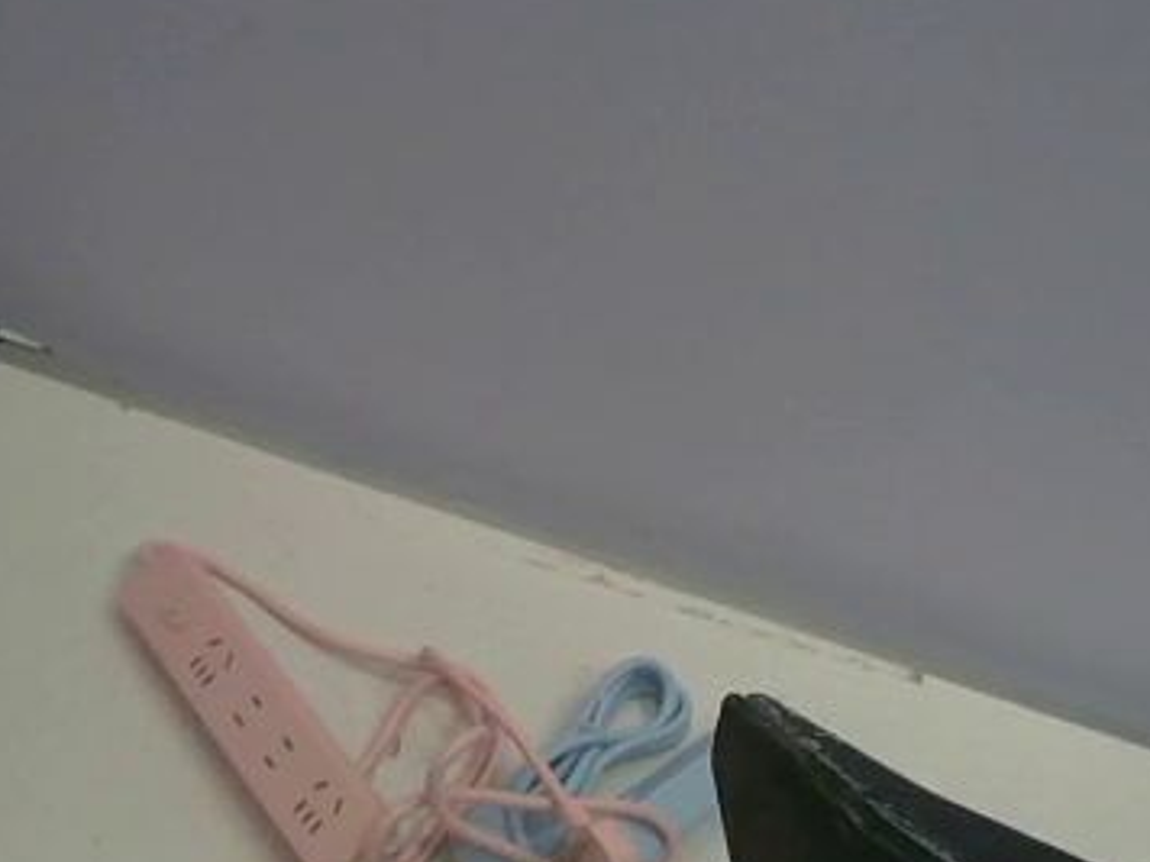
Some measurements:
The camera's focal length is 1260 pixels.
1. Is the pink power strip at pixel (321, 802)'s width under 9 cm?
Yes
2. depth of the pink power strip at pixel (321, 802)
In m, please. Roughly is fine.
Approx. 0.62 m
